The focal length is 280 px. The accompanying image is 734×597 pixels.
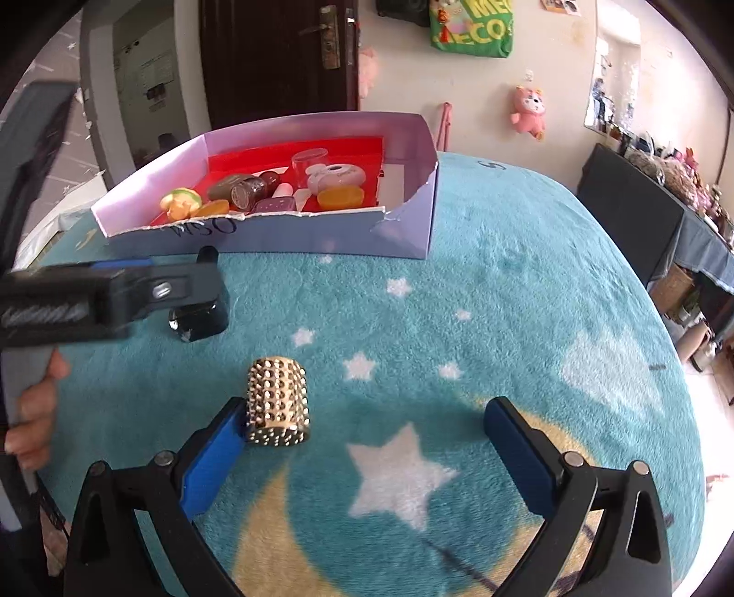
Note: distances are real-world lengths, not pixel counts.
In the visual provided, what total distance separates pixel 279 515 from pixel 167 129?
471.9cm

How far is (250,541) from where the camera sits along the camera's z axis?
0.076 m

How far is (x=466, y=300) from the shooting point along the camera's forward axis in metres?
0.159

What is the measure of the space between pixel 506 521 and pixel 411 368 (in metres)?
0.083

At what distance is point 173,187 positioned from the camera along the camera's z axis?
270mm

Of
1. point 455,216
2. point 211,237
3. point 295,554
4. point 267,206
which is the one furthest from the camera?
point 455,216

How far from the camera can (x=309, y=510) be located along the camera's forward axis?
88 mm

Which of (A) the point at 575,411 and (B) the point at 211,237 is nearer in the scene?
(A) the point at 575,411

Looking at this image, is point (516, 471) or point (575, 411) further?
point (575, 411)

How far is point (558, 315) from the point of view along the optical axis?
0.149 m

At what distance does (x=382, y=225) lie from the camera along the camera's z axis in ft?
0.517

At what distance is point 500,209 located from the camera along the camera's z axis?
240mm

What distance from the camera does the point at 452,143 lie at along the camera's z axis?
1041mm

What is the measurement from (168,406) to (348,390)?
0.313ft

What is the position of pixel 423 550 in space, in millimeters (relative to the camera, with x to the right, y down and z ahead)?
(21, 85, 76)

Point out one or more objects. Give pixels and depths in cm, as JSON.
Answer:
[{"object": "gold studded cylinder", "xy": [277, 402], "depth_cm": 10.1}]

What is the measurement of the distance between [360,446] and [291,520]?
4.2cm

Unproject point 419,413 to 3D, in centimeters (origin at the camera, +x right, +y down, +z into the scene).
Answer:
(2.2, 4.1, 11.4)
